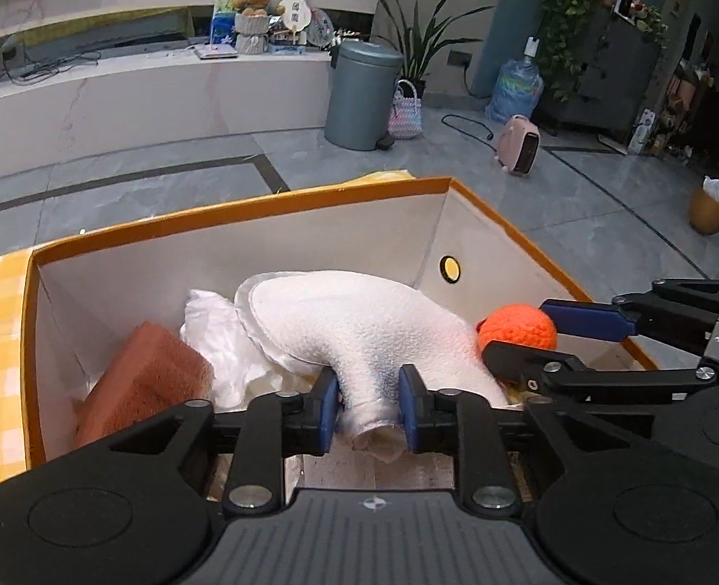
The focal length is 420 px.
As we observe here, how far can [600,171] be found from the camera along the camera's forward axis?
201.4 cm

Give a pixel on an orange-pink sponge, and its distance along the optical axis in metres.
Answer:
[150, 378], 0.141 metres

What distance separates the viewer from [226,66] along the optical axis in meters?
1.265

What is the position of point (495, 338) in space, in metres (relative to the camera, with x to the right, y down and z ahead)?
(0.068, 0.024, 0.201)

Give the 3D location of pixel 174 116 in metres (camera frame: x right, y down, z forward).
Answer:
(-0.675, -0.628, 1.298)

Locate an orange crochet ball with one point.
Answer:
(520, 325)

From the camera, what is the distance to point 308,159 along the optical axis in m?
1.421

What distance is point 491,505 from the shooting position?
59 mm

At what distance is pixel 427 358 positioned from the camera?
0.554 ft

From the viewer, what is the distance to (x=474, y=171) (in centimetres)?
158.9

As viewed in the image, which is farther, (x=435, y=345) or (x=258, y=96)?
(x=258, y=96)

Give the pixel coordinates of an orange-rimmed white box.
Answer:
(239, 207)

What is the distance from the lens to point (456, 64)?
1985 millimetres

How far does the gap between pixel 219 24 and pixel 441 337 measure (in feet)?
5.481

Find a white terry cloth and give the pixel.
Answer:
(367, 323)

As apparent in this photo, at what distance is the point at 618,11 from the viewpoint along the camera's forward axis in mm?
1913

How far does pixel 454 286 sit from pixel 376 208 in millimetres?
98

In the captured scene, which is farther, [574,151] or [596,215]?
[574,151]

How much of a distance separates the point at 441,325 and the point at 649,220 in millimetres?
2096

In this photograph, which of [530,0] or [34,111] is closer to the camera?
[34,111]

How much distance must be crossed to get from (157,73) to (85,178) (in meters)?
0.429
